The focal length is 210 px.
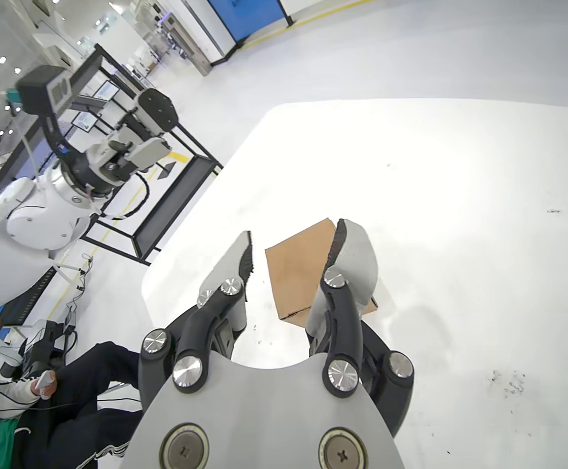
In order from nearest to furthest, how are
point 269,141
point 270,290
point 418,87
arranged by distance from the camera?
point 270,290 → point 269,141 → point 418,87

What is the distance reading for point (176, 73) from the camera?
369.2cm

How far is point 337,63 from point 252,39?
8.701 feet

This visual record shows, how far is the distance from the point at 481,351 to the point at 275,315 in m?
0.218

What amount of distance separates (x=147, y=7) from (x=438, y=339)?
198.75 inches

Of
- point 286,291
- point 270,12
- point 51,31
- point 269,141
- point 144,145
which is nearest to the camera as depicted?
point 286,291

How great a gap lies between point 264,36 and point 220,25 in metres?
0.691

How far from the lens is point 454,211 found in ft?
0.722

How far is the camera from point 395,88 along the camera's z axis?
117.6 cm

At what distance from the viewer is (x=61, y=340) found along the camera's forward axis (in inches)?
81.30

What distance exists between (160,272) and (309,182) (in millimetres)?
393

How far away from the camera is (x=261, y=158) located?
486mm

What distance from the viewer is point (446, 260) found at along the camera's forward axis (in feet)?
0.678

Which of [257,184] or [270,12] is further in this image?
[270,12]

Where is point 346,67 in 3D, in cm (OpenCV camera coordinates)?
(64.8, -131.4, 155.4)

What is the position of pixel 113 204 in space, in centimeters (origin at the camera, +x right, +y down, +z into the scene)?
(-215.0, -45.2, 305.7)

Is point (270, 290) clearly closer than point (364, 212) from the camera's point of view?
No

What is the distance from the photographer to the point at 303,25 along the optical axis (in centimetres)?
249.7

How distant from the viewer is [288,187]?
393 mm

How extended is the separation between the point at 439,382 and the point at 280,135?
0.491m

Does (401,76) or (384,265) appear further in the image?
(401,76)

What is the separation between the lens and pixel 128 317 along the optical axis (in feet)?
5.549

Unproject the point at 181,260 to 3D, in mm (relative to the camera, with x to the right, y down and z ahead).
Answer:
(-187, 58, 484)
